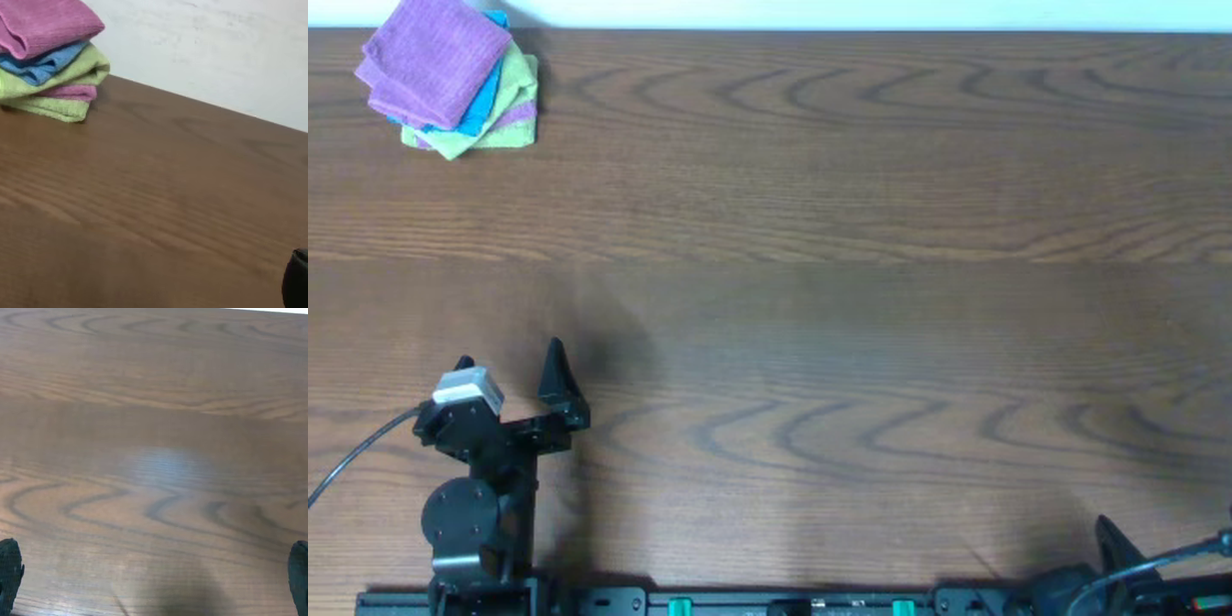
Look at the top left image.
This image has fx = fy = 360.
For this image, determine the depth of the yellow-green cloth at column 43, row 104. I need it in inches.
17
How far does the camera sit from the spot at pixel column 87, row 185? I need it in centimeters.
37
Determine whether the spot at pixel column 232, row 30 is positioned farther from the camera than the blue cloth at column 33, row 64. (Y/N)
Y.
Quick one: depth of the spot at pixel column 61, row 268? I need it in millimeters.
282
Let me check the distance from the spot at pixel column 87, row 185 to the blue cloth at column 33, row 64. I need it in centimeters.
16
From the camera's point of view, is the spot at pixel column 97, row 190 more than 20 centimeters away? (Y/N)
Y.
